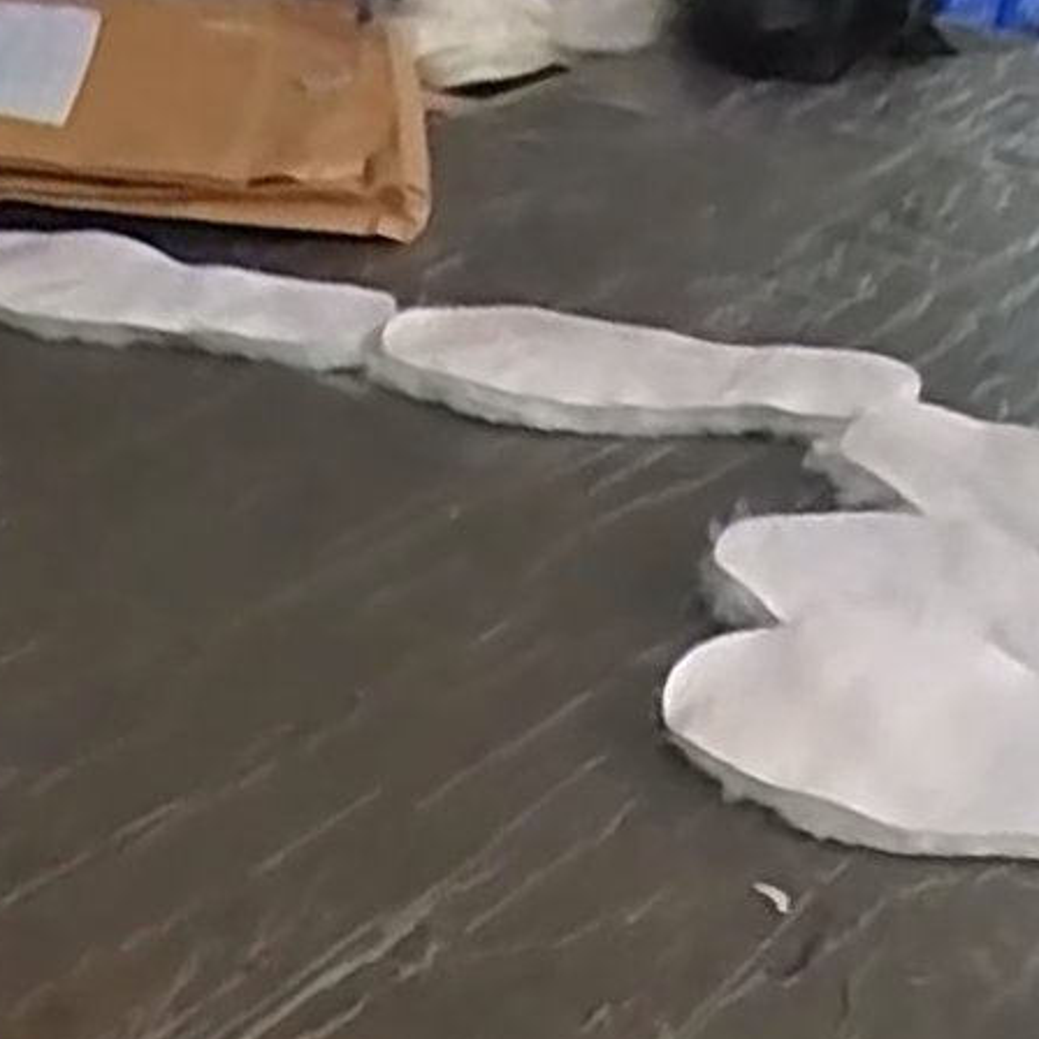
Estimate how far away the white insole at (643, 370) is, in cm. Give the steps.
Endpoints: (381, 329), (912, 401)
Real span ≈ 26.0 cm
Apparent span = √((912 - 381)² + (401 - 329)²) = 536 px
Focal length ≈ 1620 px
Distance = focal length × real span / apparent span = 1620 × 26.0 / 536 = 78.6 cm
